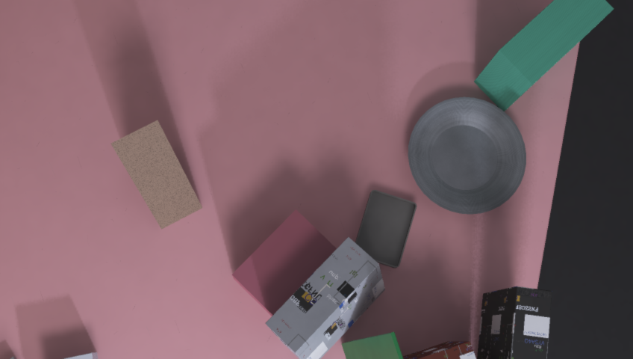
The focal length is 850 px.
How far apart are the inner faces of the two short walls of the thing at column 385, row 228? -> 8.2 centimeters
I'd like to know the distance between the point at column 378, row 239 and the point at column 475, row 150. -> 17.1 centimeters
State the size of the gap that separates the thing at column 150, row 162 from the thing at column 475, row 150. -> 26.4 centimeters
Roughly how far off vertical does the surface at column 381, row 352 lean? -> 10°
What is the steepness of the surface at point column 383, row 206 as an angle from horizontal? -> 0°
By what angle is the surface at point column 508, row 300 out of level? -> 90°
